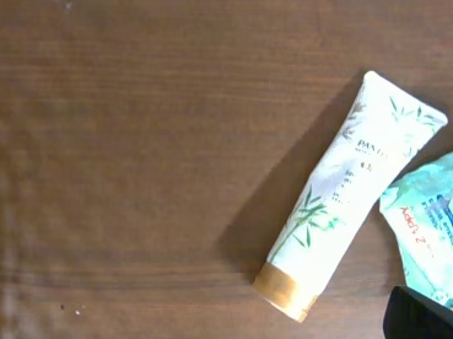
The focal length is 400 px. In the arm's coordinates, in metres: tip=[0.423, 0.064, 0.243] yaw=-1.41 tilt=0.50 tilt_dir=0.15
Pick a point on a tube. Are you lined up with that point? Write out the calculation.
Tube: pixel (391, 125)
Where the gripper would land: (189, 221)
Gap right in the picture: about 0.165 m
Gap up in the picture: about 0.082 m
Picture right, in the arm's axes = (cos(yaw), sin(yaw)) = (cos(-1.41), sin(-1.41)) = (0.160, -0.987)
Picture up, in the arm's axes = (-sin(yaw), cos(yaw)) = (0.987, 0.160)
Move = gap right * picture right + gap up * picture up = 0.165 * (0.160, -0.987) + 0.082 * (0.987, 0.160) = (0.107, -0.150) m
New position = tip + move = (0.423, 0.064) + (0.107, -0.150) = (0.530, -0.086) m
Length of the move = sqrt(0.107^2 + (-0.150)^2) = 0.184 m
Lined up (within 0.02 m)? 0.184 >= 0.02, so no
